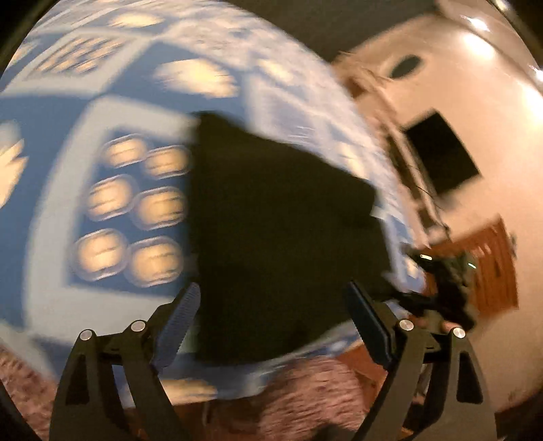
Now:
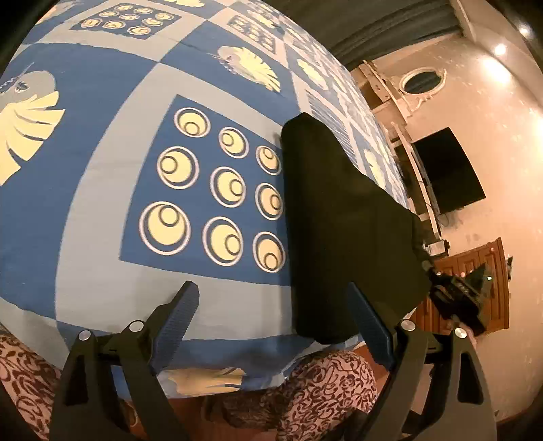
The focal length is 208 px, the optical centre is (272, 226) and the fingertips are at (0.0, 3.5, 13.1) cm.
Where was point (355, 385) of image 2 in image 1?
[329, 396]
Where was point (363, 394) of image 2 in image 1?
[340, 405]
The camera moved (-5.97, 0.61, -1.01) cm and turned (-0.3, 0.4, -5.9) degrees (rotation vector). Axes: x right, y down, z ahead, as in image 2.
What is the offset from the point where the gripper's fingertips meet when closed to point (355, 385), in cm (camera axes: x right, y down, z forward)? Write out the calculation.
In image 1: (329, 396)
Lens distortion: too large to triangulate
Depth ≈ 19.8 cm
Right of the camera ≈ 11.0 cm
Down from the camera ≈ 20.9 cm
Offset = (right, down, depth) − fingertips = (11.0, 20.9, 19.8) − (0.0, 3.5, 13.1) = (11.0, 17.4, 6.7) cm
Would closing now pinch that exact spot? no
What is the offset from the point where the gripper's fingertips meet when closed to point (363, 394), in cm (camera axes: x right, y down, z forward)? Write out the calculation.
In image 1: (340, 405)
Lens distortion: too large to triangulate
Depth ≈ 18.9 cm
Right of the camera ≈ 12.2 cm
Down from the camera ≈ 22.4 cm
Offset = (right, down, depth) − fingertips = (12.2, 22.4, 18.9) − (0.0, 3.5, 13.1) = (12.2, 18.9, 5.8) cm
Would closing now pinch that exact spot? no
